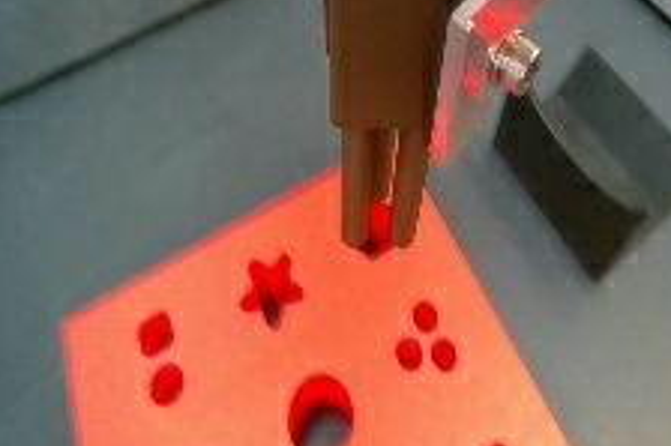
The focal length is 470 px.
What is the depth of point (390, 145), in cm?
18.5
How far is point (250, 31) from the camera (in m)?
0.457
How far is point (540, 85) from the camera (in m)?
0.434
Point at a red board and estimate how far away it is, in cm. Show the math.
Position in the image: (211, 366)
Edge pixels: (67, 362), (519, 362)
Apparent size = 519 - 67 = 452 px
Actual size ~ 25.8 cm
Distance = focal length * actual size / apparent size = 470 * 25.8 / 452 = 26.8 cm
